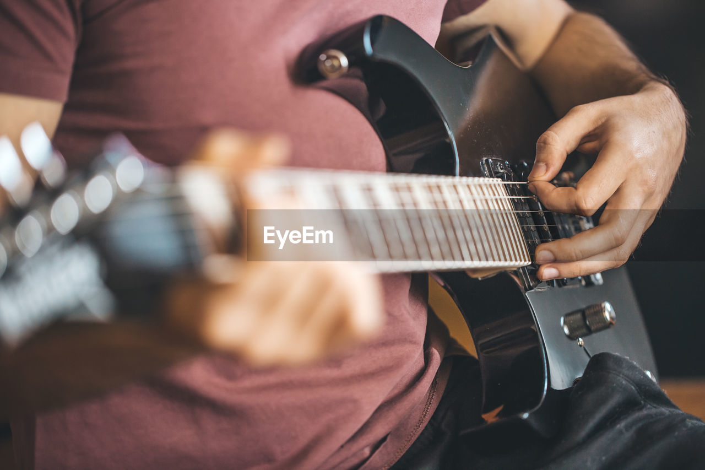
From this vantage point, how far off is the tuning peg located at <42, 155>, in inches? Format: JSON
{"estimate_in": 7.7}

